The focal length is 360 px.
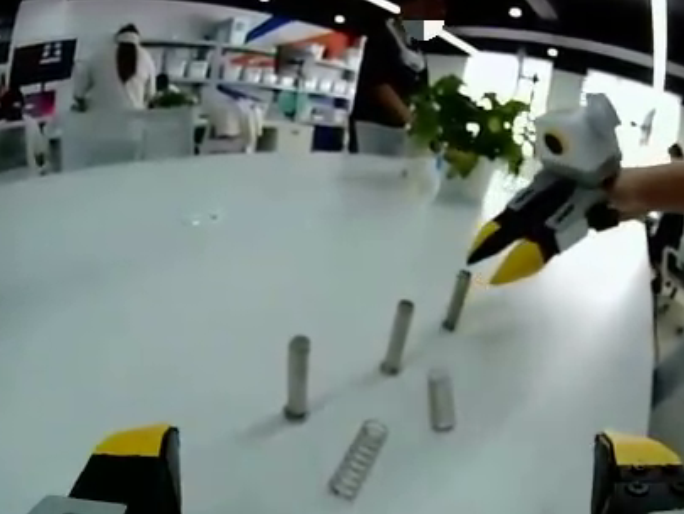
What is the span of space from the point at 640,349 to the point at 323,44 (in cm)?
544.1

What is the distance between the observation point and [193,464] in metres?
0.160

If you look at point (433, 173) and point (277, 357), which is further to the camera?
point (433, 173)

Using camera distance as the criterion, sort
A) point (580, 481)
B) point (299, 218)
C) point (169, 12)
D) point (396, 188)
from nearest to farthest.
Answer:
point (580, 481), point (299, 218), point (396, 188), point (169, 12)

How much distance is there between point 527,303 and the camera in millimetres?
381

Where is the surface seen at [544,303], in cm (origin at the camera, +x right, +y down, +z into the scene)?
(24.8, 5.7, 38.6)

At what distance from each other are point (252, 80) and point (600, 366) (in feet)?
16.448

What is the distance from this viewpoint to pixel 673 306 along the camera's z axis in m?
2.232

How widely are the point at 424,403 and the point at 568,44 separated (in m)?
5.478

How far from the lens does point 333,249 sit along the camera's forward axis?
18.15 inches

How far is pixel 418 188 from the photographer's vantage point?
918 mm

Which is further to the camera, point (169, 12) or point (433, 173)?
point (169, 12)

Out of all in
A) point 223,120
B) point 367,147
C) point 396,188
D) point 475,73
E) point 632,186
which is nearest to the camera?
point 632,186

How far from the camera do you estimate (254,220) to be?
0.530 m

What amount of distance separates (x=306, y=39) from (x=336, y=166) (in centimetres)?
447.9

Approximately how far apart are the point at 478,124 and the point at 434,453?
0.818 metres

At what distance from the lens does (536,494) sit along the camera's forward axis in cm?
15.2

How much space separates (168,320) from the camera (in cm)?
27.5

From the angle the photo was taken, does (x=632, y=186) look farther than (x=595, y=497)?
Yes

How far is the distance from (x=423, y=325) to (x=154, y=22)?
197.30 inches

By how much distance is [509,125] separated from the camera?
778 millimetres

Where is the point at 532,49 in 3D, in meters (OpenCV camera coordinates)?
(2.690, -3.130, 4.086)

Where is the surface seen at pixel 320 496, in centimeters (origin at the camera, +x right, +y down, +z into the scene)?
(-1.6, 12.2, 15.5)
